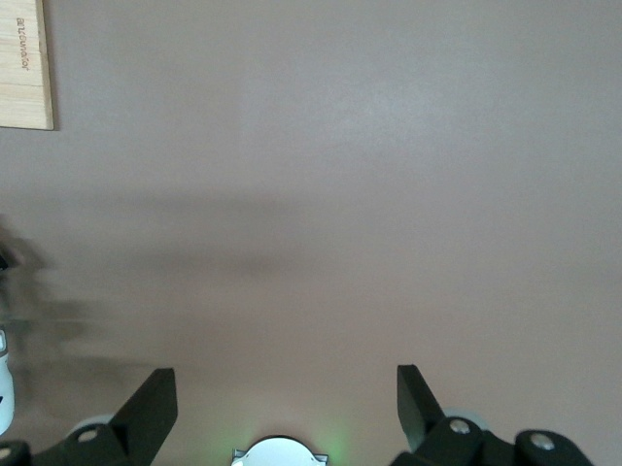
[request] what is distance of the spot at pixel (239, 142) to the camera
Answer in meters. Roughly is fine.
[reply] I'd say 0.59 meters.
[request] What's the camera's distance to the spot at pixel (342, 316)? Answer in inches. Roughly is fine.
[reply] It's roughly 26 inches from the lens.
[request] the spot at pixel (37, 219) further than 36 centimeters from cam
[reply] yes
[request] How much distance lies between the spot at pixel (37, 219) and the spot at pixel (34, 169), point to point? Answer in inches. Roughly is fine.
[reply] The distance is about 3 inches.
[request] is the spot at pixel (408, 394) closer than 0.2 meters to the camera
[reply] yes
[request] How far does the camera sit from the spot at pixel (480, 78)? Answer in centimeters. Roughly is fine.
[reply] Roughly 57 centimeters from the viewpoint.
